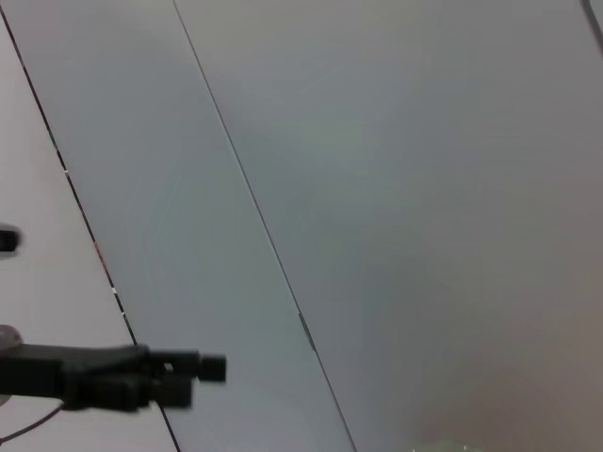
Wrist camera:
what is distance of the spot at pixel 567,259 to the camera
roughly 44.8 centimeters
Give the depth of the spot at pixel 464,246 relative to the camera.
roughly 50.3 centimeters
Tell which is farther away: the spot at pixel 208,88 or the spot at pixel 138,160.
the spot at pixel 138,160
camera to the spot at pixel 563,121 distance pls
roughly 42.3 centimeters
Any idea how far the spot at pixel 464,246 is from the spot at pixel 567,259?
roughly 8.6 centimeters
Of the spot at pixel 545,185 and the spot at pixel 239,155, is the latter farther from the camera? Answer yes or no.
yes
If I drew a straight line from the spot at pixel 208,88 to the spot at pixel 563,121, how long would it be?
roughly 39.8 centimeters
